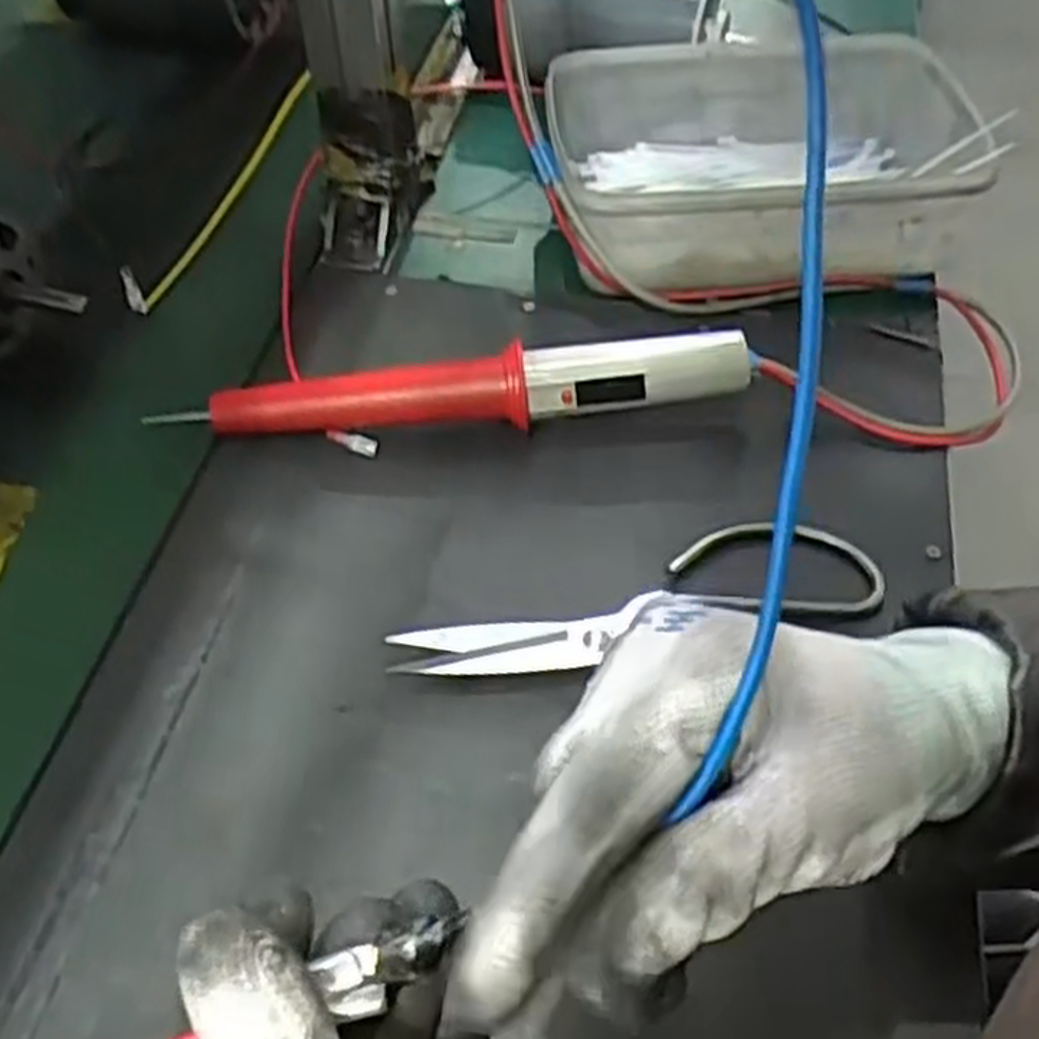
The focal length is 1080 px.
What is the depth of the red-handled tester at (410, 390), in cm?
50.6
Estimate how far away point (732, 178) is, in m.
0.570
